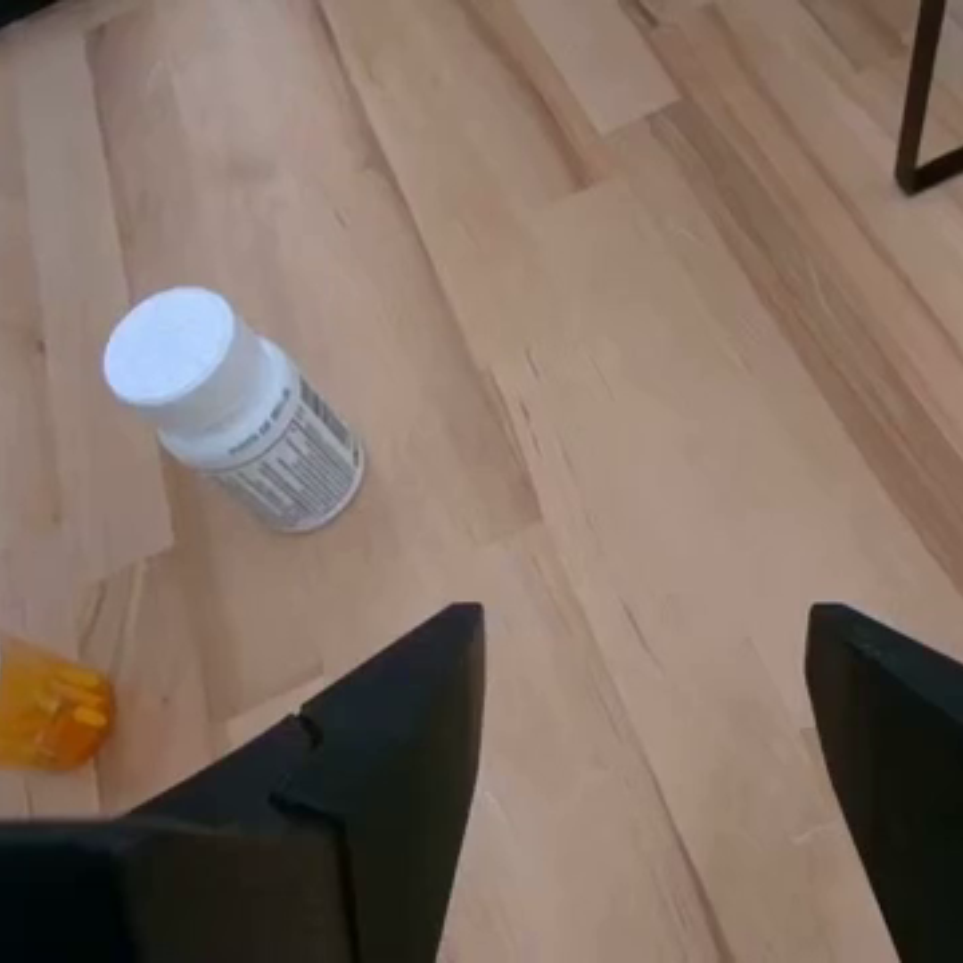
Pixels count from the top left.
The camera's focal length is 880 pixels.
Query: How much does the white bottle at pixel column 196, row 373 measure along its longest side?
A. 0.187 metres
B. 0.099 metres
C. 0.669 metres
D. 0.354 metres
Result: B.
